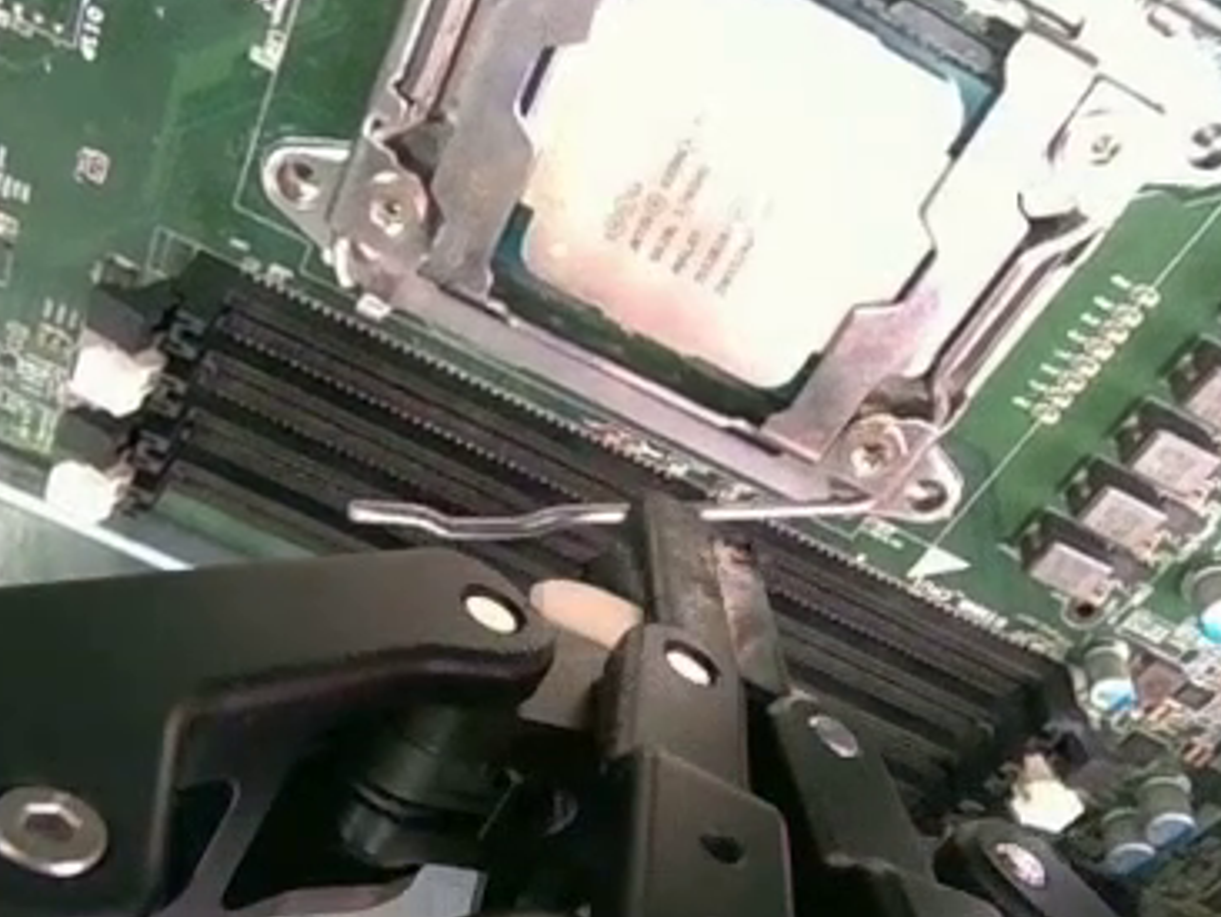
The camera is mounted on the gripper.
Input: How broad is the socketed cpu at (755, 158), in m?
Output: 0.050 m
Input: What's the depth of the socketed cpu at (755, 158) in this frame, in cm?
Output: 15.3 cm
